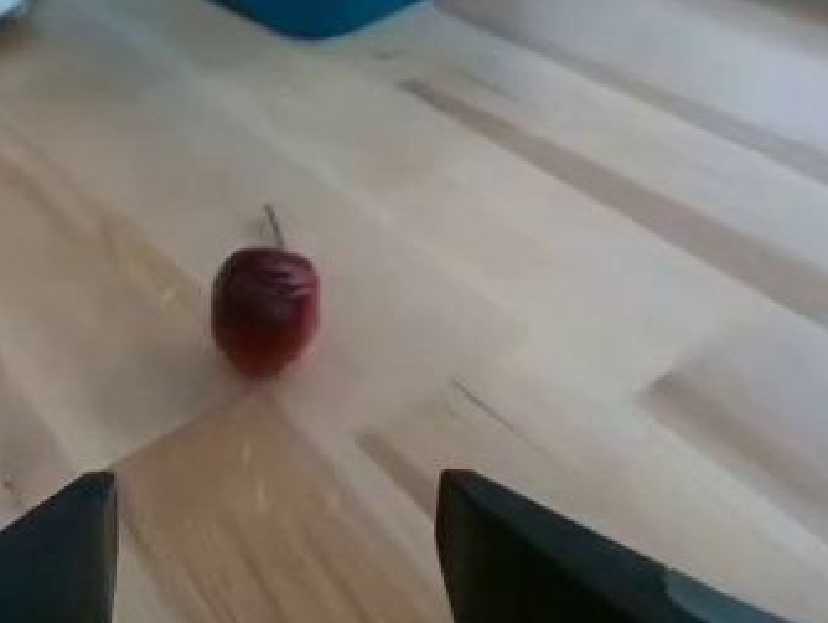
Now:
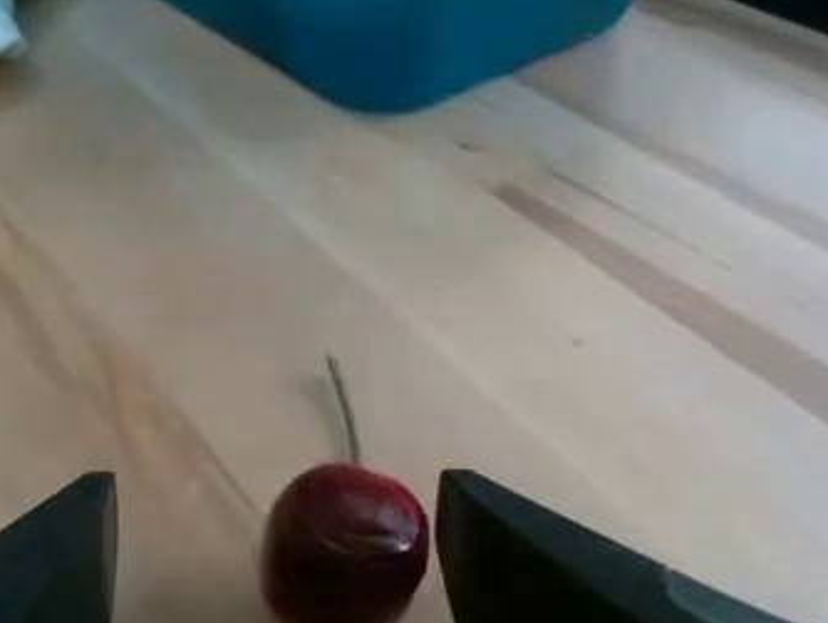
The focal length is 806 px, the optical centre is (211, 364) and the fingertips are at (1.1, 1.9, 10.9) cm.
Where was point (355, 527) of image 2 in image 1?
[269, 272]
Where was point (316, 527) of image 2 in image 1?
[243, 279]
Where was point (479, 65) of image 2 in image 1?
out of view
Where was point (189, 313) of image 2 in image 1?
[167, 190]
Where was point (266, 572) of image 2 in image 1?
[214, 326]
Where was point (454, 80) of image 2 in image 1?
[376, 8]
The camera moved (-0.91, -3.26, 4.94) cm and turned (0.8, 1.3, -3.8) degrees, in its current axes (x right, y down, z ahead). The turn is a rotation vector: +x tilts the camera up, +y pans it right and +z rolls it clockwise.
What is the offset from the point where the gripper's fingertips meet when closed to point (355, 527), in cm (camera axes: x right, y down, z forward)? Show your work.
Match in image 1: (269, 272)
Lens distortion: small
Corrected for the turn = (269, 272) rotated by (-0.8, -1.3, 3.8) degrees = (256, 287)
Disparity in y = 287 - 527 = -240 px
Pixels from centre = 287 - 364 = -77 px
Depth = (focal length · move down - pixels from centre · move ahead) / disparity = (806 · (-3.26) - (-77) · 4.94) / (-240) = (-2627.56 - (-380.38)) / (-240) = -2247.18 / (-240) = 9.4 cm
Right of the camera = (x - centre x) · depth / focal length = (355 - 211) · 9.4 / 806 = 1.7 cm
Down from the camera = (y - centre y) · depth / focal length = (527 - 364) · 9.4 / 806 = 1.9 cm
From the fingertips = (right, down, depth) - fingertips = (1.7, 1.9, 9.4) - (1.1, 1.9, 10.9) = (0.6, 0.0, -1.5) cm
Between the fingers? yes
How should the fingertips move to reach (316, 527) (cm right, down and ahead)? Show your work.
Match in image 1: (243, 279)
Lens distortion: small
Corrected for the turn = (243, 279) rotated by (-0.8, -1.3, 3.8) degrees = (230, 292)
Disparity in y = 292 - 527 = -235 px
Pixels from centre = 292 - 364 = -72 px
Depth = (focal length · move down - pixels from centre · move ahead) / disparity = (806 · (-3.26) - (-72) · 4.94) / (-235) = (-2627.56 - (-355.68)) / (-235) = -2271.88 / (-235) = 9.7 cm
Right of the camera = (x - centre x) · depth / focal length = (316 - 211) · 9.7 / 806 = 1.3 cm
Down from the camera = (y - centre y) · depth / focal length = (527 - 364) · 9.7 / 806 = 2.0 cm
From the fingertips = (right, down, depth) - fingertips = (1.3, 2.0, 9.7) - (1.1, 1.9, 10.9) = (0.2, 0.1, -1.2) cm
Between the fingers? yes
